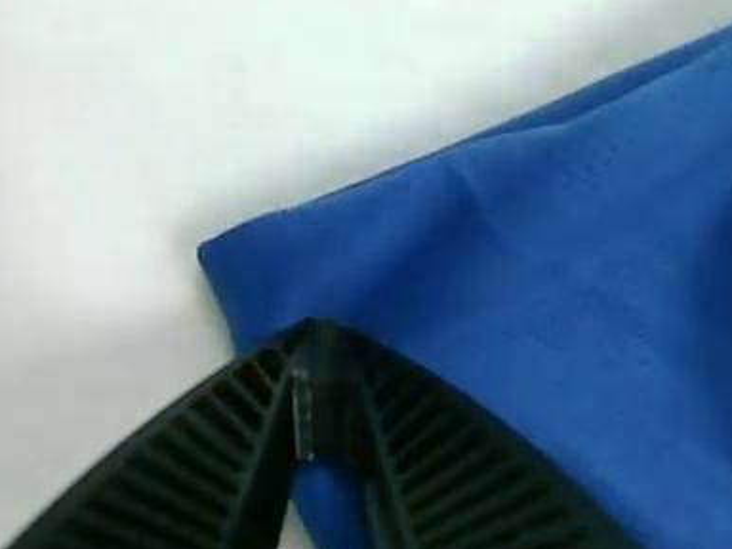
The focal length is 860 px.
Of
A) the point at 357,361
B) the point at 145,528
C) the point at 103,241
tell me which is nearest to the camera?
the point at 145,528

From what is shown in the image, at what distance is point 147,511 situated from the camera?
93mm

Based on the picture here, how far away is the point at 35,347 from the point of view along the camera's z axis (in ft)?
0.481

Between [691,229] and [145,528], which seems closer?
[145,528]

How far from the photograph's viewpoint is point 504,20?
5.25 inches

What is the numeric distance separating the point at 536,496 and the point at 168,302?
7.4 centimetres

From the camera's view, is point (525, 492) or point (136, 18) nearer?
point (525, 492)

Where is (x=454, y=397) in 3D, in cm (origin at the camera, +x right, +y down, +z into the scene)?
(1.1, 1.6, 11.2)

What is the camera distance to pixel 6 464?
14.9 cm

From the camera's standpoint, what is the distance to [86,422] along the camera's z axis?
0.147m

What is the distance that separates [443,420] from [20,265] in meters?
0.080

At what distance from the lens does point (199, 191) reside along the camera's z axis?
0.142 m

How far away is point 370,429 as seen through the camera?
4.25 inches

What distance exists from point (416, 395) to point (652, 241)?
48 mm

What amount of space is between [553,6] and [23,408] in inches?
4.30

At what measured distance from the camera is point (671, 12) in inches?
5.15

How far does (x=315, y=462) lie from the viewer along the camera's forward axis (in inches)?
4.95

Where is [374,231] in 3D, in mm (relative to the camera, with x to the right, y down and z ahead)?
(1, -7, 131)

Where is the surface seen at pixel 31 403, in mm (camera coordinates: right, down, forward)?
(-56, 22, 148)

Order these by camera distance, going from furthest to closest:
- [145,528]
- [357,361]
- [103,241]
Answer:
[103,241], [357,361], [145,528]

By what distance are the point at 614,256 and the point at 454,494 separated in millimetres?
55

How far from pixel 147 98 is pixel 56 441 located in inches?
2.35

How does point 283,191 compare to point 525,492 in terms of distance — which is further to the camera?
point 283,191
